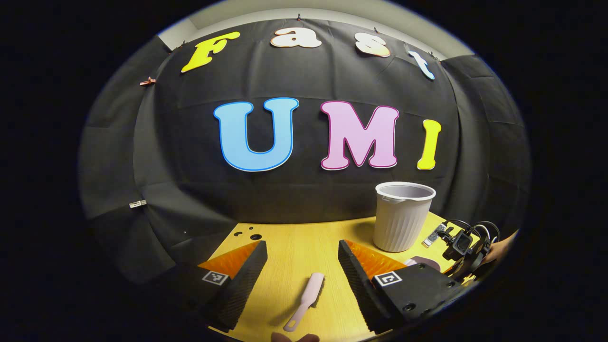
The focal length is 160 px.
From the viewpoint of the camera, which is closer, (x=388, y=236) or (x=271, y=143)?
(x=388, y=236)

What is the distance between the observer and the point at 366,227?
0.68 metres

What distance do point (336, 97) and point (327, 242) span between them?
2.350ft

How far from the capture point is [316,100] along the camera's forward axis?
0.57 metres

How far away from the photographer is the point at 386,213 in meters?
0.45

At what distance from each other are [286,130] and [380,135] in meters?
0.43

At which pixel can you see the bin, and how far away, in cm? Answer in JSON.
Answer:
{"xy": [403, 216], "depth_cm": 40.2}

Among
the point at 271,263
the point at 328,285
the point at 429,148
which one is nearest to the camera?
the point at 328,285

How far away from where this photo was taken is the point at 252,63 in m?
0.49

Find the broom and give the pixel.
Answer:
[304, 302]

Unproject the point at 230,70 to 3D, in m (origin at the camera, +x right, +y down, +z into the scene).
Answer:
(-0.339, -0.550, 0.487)

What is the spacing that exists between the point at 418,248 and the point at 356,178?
1.552 feet

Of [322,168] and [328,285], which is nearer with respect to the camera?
[328,285]

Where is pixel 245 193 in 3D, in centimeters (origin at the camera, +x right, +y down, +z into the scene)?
(-26.7, 10.3, 66.5)

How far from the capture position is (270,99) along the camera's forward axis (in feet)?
1.79

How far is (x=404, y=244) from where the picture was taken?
1.340ft

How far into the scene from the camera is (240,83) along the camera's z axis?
1.686 feet

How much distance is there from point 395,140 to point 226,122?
2.577 ft

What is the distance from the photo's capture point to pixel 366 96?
568 millimetres
